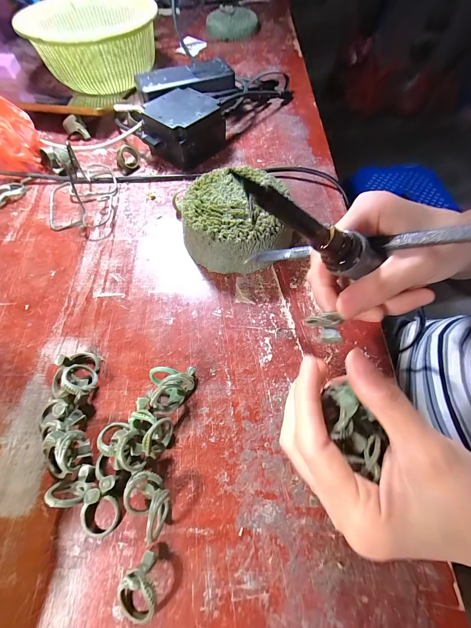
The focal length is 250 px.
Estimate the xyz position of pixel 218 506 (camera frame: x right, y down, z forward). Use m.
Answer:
(-0.011, 0.122, 0.161)

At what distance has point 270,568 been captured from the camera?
5.78 inches

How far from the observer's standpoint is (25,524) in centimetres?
15.8

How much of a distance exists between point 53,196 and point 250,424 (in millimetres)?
339

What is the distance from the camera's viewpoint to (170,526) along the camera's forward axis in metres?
0.156

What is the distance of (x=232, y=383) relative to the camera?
19.7 cm

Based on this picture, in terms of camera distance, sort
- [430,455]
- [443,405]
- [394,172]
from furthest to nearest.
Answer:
[394,172], [443,405], [430,455]

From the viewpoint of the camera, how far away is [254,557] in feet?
0.489

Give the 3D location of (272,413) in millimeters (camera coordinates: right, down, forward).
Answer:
(27, 73, 186)

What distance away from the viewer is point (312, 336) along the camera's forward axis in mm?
214

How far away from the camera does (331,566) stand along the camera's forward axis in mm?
146

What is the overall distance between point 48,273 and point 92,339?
93mm

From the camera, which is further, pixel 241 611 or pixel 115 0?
pixel 115 0

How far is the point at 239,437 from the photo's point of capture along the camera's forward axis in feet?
0.588

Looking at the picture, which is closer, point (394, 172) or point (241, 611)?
point (241, 611)

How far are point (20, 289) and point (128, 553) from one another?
237mm

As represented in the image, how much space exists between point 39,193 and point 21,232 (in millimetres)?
63

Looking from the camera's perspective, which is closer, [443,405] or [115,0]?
[443,405]

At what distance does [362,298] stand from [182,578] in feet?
0.621

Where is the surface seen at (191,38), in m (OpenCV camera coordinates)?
(-0.087, -0.549, 0.505)

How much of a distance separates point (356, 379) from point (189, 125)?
31.4 centimetres

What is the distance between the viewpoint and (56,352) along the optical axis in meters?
0.212

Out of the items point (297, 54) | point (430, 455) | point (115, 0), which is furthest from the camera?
point (297, 54)
